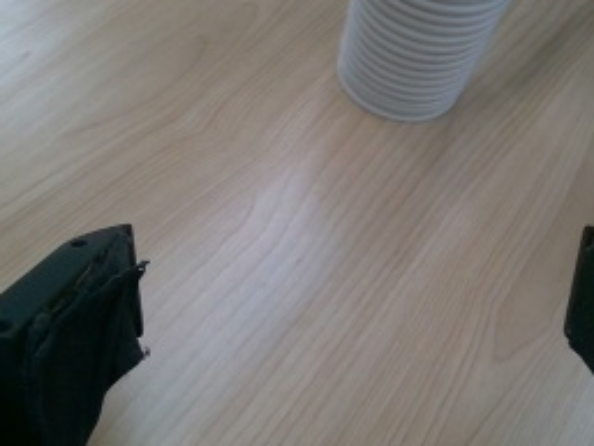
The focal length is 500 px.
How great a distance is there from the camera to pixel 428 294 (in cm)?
22.5

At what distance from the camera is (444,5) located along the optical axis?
0.700 feet

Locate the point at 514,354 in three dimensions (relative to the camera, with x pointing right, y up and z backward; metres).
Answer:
(0.095, -0.058, -0.215)

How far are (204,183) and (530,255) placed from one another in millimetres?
161

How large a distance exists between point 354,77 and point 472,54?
0.196 ft

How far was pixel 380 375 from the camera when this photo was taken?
20.5cm

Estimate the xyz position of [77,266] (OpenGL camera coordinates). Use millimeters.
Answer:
(-34, -7, -78)

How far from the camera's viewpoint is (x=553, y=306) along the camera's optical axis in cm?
22.9

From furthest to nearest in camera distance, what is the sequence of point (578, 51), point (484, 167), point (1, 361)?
point (578, 51), point (484, 167), point (1, 361)

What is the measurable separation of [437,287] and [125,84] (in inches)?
7.50

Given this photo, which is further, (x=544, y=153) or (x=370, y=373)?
(x=544, y=153)

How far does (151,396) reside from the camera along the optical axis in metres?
0.193

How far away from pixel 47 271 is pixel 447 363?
17.6 cm

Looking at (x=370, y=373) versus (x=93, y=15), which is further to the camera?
(x=93, y=15)

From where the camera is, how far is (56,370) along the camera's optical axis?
0.223 feet

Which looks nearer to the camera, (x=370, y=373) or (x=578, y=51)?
(x=370, y=373)

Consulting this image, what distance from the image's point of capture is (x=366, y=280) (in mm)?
226

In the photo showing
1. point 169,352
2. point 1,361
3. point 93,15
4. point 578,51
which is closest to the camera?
point 1,361

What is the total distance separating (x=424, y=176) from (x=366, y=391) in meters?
0.114

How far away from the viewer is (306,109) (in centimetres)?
27.2

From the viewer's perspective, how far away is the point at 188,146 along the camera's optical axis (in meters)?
0.253

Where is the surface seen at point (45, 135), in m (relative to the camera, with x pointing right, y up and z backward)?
(-0.123, 0.043, -0.248)

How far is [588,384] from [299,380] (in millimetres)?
126
